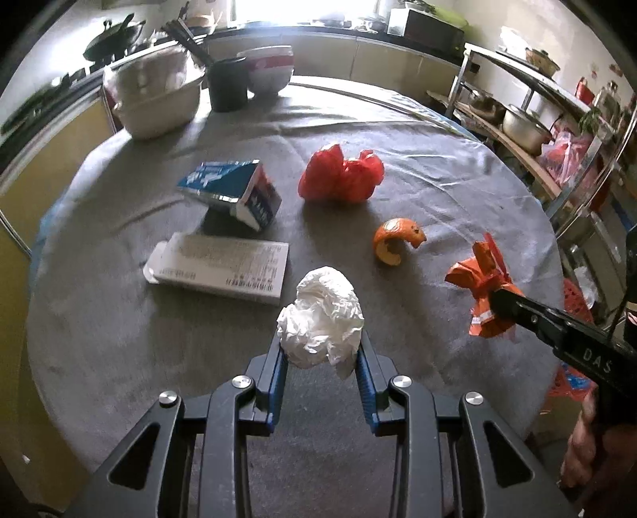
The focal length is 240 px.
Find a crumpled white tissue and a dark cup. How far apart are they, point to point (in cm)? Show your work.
Crumpled white tissue: at (321, 315), depth ≈ 10.6 cm
Dark cup: at (228, 86), depth ≈ 32.5 cm
Gap in the image plane ≈ 39.4 cm
Depth gap = 32.5 - 10.6 = 21.9 cm
Total distance = √(gap in the image plane² + depth gap²) = √(39.4² + 21.9²) = 45.1 cm
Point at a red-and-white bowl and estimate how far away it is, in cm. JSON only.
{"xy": [265, 72], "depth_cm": 34.0}
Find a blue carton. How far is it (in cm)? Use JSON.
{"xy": [235, 191], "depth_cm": 16.3}
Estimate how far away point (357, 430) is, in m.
0.134
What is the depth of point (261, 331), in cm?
16.5
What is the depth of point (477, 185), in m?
0.298
